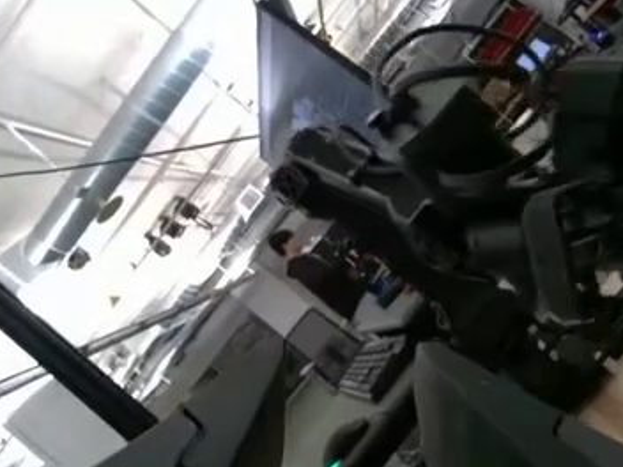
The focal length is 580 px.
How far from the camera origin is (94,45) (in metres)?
3.50

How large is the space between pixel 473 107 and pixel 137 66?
4.04m

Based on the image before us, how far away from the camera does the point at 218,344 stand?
191.08 inches

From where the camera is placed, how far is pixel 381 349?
4.239 ft

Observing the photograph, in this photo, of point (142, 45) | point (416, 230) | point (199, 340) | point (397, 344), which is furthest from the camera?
point (199, 340)

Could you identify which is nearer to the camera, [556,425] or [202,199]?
[556,425]

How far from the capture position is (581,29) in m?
4.72

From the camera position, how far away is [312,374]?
15.675ft

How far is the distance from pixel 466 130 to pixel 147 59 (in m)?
4.08

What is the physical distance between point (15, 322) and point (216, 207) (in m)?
4.22

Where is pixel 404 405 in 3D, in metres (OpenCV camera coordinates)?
(0.166, 0.310, 1.019)

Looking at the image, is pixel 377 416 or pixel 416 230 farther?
pixel 377 416

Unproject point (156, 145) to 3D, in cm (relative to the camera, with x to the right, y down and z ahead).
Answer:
(-106.9, -60.0, 398.3)

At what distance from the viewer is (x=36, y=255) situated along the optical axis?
3765 millimetres

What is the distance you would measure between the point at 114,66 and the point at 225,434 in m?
4.08

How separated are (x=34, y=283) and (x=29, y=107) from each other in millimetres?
1260

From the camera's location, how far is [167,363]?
4.78m

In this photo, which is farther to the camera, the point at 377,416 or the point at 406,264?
the point at 377,416

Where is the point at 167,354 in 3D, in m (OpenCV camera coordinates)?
(-1.219, 1.028, 4.789)

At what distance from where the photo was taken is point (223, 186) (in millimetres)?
4910

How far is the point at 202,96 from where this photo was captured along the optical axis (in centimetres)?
412.1

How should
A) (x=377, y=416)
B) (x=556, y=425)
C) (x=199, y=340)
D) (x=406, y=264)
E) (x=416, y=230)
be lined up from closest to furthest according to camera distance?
(x=556, y=425) < (x=416, y=230) < (x=406, y=264) < (x=377, y=416) < (x=199, y=340)
